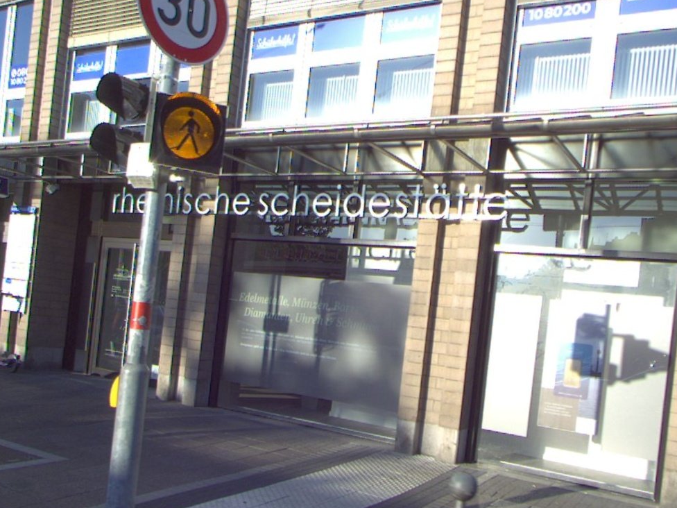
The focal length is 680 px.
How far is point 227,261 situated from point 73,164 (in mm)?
2392

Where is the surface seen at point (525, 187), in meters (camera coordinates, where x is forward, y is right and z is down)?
(8.59, 2.31, -0.78)

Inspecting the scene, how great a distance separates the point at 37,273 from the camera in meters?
11.3

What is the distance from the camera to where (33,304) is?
11.2m

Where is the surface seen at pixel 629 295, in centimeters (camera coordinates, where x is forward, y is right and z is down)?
(792, 337, 47)

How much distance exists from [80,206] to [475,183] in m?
7.38

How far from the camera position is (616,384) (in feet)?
22.2

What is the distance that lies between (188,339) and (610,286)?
5464 mm

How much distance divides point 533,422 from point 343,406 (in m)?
2.72

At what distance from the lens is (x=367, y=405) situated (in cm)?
853

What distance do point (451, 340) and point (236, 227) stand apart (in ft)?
12.4

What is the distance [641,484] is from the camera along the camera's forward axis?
7.42m

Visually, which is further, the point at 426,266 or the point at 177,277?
the point at 177,277

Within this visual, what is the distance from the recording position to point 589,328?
7.03 metres

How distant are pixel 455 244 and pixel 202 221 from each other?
3.63m

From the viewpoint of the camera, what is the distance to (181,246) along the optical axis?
375 inches

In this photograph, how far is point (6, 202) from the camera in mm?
13902

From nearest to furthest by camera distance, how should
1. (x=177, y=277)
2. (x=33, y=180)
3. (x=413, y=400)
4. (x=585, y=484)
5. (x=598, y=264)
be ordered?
1. (x=585, y=484)
2. (x=413, y=400)
3. (x=598, y=264)
4. (x=177, y=277)
5. (x=33, y=180)

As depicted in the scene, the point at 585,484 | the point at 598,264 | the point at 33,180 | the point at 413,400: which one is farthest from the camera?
the point at 33,180

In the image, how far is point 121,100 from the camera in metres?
3.93

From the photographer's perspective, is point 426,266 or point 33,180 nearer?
point 426,266

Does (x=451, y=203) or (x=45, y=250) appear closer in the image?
(x=451, y=203)

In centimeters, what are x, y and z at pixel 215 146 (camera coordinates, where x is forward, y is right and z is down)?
(363, -64, -53)
